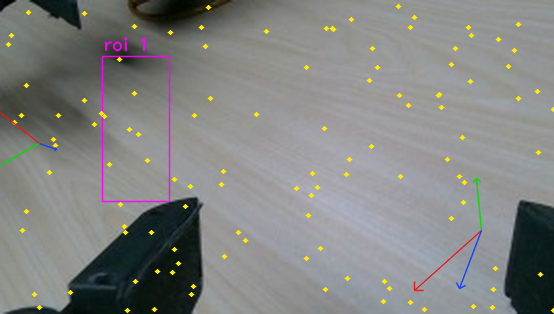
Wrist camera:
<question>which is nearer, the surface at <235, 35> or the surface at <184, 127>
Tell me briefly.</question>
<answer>The surface at <184, 127>, it seems.</answer>
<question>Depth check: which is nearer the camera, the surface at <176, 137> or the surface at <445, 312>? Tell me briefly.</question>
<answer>the surface at <445, 312></answer>
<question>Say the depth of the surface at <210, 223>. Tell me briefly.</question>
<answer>21.9 centimeters.</answer>
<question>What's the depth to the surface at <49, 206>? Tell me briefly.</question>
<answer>27.3 centimeters.</answer>
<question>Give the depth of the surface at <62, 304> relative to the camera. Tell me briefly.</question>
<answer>Roughly 21.4 centimeters from the viewpoint.</answer>
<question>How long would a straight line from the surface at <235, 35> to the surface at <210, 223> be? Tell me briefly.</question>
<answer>My estimate is 17.4 centimeters.</answer>
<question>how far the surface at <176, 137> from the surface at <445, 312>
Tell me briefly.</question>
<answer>~18.8 centimeters</answer>
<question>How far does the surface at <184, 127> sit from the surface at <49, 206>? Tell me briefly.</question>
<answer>roughly 9.2 centimeters</answer>
